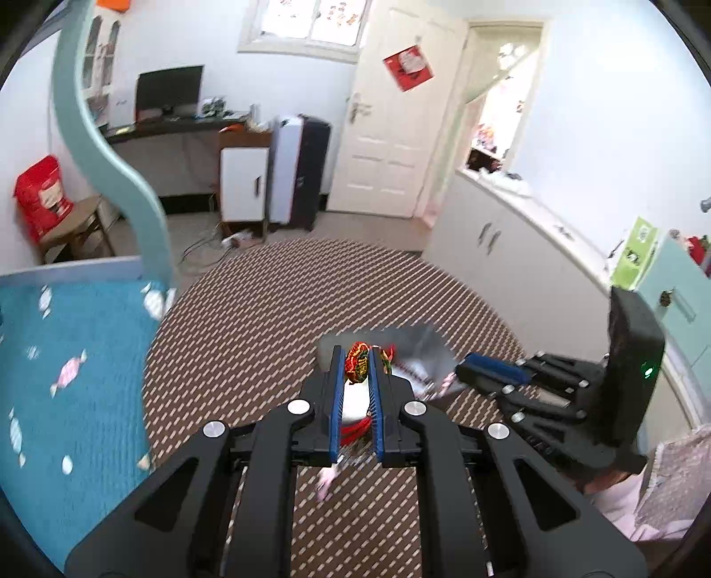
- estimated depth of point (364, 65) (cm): 151.1
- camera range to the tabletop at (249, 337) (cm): 33.0
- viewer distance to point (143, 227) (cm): 56.8
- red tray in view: false
